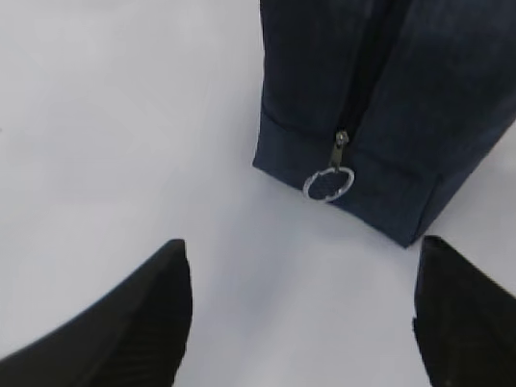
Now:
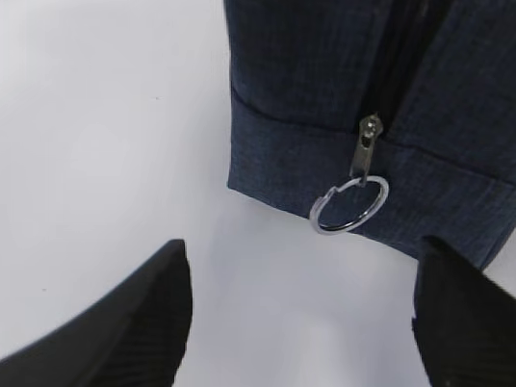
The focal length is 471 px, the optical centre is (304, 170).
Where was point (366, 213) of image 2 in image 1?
[339, 191]
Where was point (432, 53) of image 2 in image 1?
[372, 103]
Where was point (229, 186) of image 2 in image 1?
[254, 165]
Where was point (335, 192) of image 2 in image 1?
[319, 174]
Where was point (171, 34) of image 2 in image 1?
[221, 46]
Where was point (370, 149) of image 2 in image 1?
[340, 151]
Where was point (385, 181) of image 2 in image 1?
[351, 171]
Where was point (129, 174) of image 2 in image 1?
[183, 148]
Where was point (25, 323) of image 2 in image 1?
[108, 242]
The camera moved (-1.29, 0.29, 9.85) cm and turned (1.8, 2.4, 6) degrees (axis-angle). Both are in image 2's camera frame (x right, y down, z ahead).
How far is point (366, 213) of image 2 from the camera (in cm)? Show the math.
In image 1: (339, 191)
Lens distortion: small
Without the rotation = (339, 191) rotated by (-1.8, -2.4, -6) degrees = (322, 203)
Disparity in x = 322 - 366 = -44 px
Pixels from centre = 322 - 304 = 18 px
Depth = (focal length * move right - pixels from centre * move ahead) / disparity = (471 * (-1.29) - 18 * 9.85) / (-44) = (-607.59 - 177.3) / (-44) = -784.89 / (-44) = 17.8 cm
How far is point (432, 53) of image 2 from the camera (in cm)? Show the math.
In image 1: (372, 103)
Lens distortion: small
Without the rotation = (372, 103) rotated by (-1.8, -2.4, -6) degrees = (345, 113)
Disparity in x = 345 - 432 = -87 px
Pixels from centre = 345 - 304 = 41 px
Depth = (focal length * move right - pixels from centre * move ahead) / disparity = (471 * (-1.29) - 41 * 9.85) / (-87) = (-607.59 - 403.85) / (-87) = -1011.44 / (-87) = 11.6 cm
